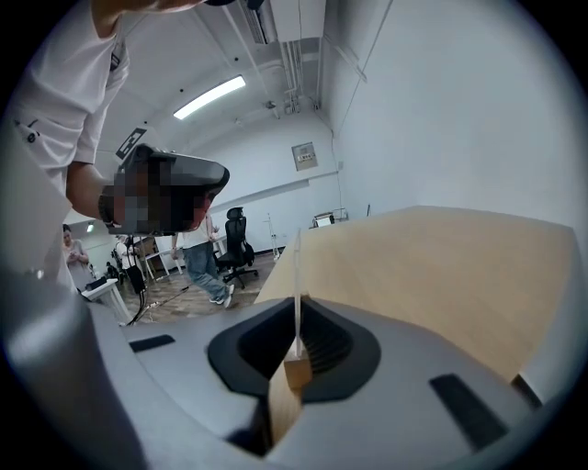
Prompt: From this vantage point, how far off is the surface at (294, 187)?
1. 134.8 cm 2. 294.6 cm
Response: 2

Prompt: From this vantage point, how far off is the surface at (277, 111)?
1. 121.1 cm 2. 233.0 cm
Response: 2

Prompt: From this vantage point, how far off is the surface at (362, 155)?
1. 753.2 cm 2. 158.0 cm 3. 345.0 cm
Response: 2

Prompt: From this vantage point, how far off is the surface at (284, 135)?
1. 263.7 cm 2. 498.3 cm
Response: 1

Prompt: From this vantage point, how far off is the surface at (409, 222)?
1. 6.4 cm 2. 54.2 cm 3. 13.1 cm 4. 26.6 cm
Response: 2

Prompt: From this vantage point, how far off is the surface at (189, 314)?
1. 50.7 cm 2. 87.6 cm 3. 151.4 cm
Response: 3

